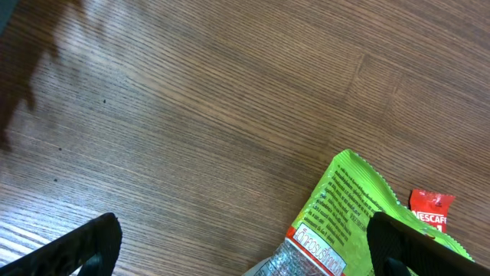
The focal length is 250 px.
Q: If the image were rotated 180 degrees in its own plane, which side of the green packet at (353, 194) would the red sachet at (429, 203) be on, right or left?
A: Left.
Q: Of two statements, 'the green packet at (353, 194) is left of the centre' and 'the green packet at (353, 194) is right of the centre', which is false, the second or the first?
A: The first.
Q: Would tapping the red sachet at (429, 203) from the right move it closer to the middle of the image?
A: Yes.
